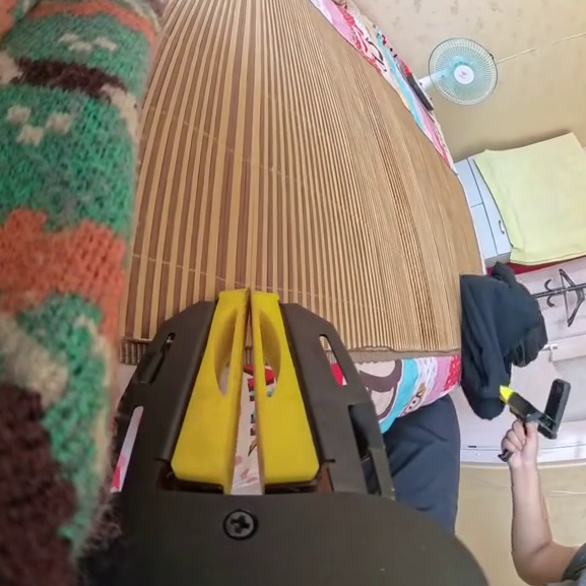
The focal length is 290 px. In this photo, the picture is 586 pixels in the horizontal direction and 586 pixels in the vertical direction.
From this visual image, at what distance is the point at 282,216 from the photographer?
24.8 cm

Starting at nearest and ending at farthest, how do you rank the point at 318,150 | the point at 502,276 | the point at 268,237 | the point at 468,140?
the point at 268,237, the point at 318,150, the point at 502,276, the point at 468,140

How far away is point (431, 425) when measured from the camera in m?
0.60

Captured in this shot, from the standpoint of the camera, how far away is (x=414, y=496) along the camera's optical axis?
469 millimetres

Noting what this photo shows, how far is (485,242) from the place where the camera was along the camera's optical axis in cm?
200.9

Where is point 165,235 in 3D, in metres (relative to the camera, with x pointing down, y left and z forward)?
(-0.036, 0.078, 0.162)

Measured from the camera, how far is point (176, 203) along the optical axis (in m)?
0.17

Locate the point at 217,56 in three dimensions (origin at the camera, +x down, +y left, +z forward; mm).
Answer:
(-243, 68, 227)

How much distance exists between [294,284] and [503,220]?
2420 millimetres

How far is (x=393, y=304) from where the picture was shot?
15.19 inches

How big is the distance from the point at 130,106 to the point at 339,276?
0.25 m

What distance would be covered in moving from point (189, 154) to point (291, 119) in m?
0.17

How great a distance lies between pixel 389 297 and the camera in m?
0.38

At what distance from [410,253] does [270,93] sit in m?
0.34

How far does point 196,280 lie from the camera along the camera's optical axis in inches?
6.79

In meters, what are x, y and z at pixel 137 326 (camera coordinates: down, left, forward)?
(0.018, 0.084, 0.139)

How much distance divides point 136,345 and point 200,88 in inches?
8.54

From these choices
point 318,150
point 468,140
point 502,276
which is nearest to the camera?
point 318,150

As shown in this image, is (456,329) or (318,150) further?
(456,329)

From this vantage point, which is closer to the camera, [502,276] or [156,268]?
[156,268]

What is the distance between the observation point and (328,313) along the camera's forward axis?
273 millimetres

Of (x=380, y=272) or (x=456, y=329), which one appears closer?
(x=380, y=272)

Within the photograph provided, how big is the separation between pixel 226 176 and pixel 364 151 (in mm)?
316
